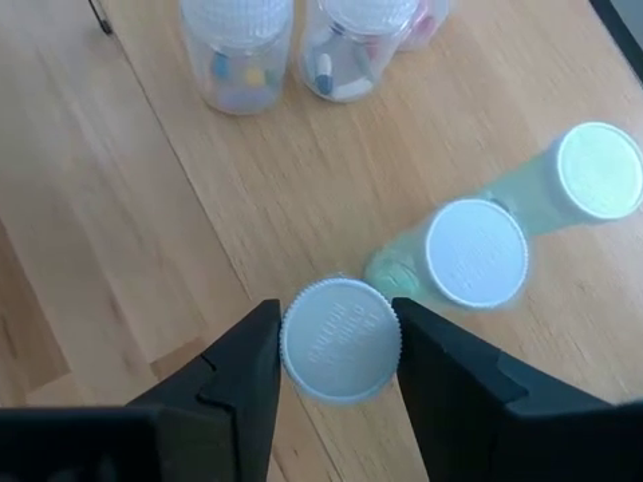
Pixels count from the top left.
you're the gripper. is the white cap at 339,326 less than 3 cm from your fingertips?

Yes.

